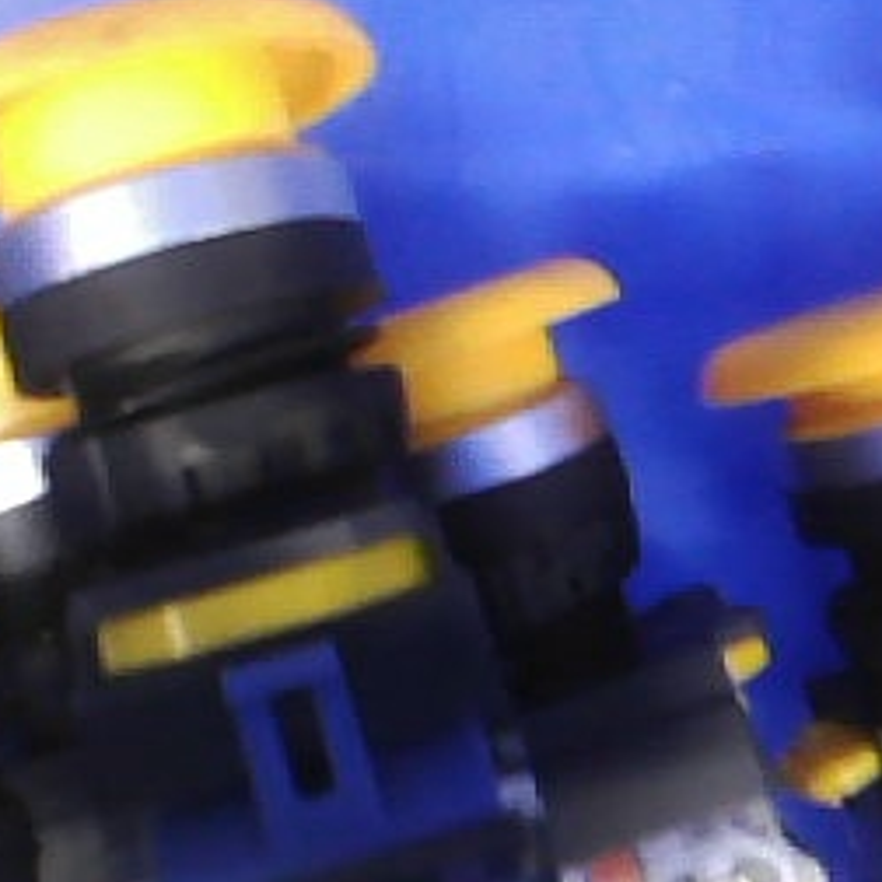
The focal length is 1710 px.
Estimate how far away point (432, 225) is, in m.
0.183
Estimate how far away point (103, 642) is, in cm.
11.9
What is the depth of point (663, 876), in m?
0.156
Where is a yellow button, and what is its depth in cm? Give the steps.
Location: (110, 92)
Edge pixels: (101, 8), (144, 171)
Span in pixels = √((144 − 101)² + (171 − 8)²) = 169 px
Physical span ≈ 1.2 cm
Distance from the camera = focal length × physical span ÷ span in pixels = 1710 × 1.2 ÷ 169 = 12.1 cm
